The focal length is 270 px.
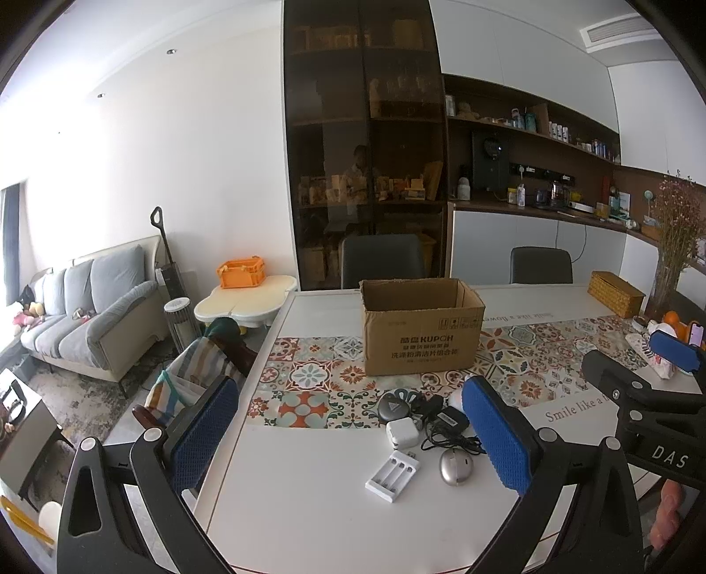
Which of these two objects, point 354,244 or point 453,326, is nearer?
point 453,326

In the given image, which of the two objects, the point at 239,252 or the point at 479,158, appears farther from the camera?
the point at 239,252

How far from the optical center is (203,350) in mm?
545

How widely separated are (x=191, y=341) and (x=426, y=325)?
156.1 centimetres

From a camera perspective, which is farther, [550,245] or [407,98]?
[550,245]

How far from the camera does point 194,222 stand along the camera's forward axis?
1718mm

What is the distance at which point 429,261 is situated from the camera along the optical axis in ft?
5.078

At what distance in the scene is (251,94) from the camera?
1352 millimetres

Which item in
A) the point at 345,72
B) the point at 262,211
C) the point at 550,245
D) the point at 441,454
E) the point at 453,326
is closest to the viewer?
the point at 441,454

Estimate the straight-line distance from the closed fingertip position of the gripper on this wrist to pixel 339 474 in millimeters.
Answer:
305

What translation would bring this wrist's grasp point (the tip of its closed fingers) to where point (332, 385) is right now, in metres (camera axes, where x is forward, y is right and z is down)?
(0.390, -0.036, 0.134)

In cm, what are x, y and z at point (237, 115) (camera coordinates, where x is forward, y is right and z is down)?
(141.5, -76.5, -125.2)

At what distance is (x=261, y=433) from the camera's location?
0.409 metres

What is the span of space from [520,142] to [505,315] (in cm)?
148.8

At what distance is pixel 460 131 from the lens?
1398 mm

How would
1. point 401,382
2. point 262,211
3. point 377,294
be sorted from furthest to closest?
point 262,211 → point 377,294 → point 401,382

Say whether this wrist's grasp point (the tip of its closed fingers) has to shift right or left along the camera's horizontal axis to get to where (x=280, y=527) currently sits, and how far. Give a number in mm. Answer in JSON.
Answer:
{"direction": "left", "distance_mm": 92}

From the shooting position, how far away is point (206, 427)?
0.078 meters

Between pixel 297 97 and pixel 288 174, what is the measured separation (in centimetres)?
43.7

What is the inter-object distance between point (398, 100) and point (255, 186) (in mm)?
1057

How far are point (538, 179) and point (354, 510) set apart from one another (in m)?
2.123

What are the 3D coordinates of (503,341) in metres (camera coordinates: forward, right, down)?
(0.603, 0.388, 0.105)

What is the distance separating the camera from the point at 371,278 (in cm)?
121.5

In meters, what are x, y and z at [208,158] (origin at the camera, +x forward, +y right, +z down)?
(1.532, -0.993, -0.994)

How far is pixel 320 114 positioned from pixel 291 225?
0.630 metres

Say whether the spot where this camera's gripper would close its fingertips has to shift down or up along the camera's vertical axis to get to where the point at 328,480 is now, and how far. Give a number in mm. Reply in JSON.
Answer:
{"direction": "down", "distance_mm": 226}

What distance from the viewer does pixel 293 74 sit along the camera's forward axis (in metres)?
1.039
